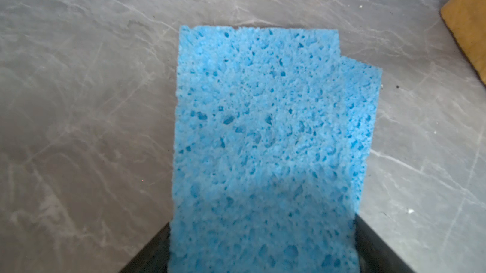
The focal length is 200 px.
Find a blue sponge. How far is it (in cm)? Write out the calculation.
Location: (276, 109)
Edges: (174, 158), (365, 167)
Size in pixels = √((365 - 174)² + (167 - 158)²) = 191 px
Physical size ≈ 9.2 cm
Depth = focal length × physical size / size in pixels = 200 × 9.2 / 191 = 9.6 cm
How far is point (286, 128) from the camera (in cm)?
8.8
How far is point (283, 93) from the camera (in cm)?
9.1
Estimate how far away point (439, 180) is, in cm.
11.9
